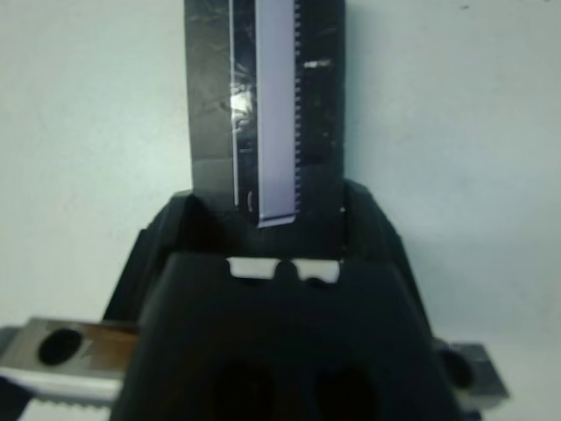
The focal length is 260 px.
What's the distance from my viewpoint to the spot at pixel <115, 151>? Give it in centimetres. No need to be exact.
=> approx. 13 cm
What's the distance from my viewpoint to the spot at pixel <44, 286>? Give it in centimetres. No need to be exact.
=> approx. 14 cm
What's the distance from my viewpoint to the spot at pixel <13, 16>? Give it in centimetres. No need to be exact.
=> approx. 14 cm
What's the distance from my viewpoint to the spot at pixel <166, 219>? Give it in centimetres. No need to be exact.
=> approx. 8 cm
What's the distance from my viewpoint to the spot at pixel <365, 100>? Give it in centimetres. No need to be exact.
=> approx. 11 cm
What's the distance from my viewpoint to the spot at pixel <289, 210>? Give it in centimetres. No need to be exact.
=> approx. 9 cm
